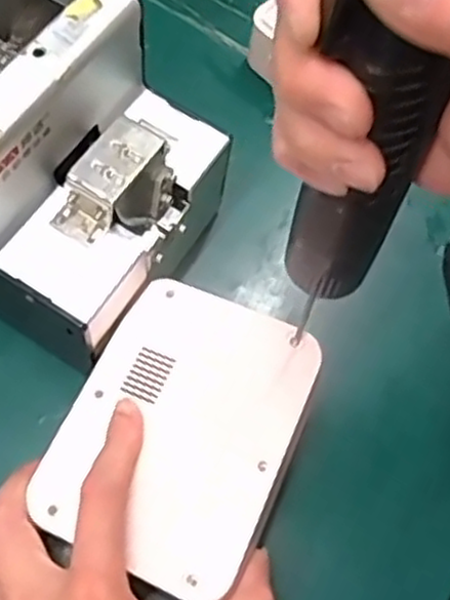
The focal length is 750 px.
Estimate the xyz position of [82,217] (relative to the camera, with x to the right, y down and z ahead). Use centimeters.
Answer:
(-6.7, -3.9, 35.2)

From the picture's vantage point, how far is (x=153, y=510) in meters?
0.337

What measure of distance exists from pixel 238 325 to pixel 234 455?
0.061m

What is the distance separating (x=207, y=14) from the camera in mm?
510

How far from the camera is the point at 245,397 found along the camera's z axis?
13.98 inches

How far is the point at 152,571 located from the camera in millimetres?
326

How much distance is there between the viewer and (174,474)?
1.128 feet

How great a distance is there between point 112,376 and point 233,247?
11.8 centimetres

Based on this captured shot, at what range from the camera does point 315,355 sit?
1.178 feet

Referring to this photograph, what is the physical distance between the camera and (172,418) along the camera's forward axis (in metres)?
0.353

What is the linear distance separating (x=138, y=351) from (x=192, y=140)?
107mm

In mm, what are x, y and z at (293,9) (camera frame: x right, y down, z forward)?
(18, -78, 193)

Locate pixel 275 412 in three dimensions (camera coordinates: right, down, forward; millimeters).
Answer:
(23, 50, 350)

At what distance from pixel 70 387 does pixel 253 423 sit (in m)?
0.109

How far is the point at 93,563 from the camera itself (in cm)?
29.9

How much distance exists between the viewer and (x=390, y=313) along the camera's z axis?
42.3 centimetres
